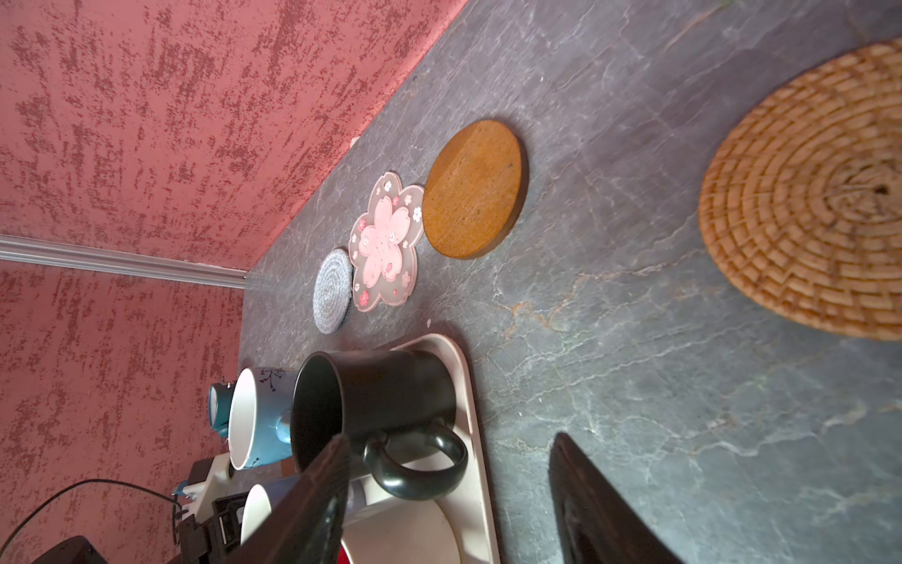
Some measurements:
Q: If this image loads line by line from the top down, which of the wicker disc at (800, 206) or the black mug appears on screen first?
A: The wicker disc.
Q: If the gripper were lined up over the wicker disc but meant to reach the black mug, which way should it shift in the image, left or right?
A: Left.
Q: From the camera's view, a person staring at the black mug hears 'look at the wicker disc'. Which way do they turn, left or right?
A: Right.
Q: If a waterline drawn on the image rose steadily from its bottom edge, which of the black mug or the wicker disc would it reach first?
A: The black mug.
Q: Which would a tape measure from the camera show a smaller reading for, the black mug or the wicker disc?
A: The wicker disc.
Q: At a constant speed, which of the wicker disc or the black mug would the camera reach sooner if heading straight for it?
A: The wicker disc.
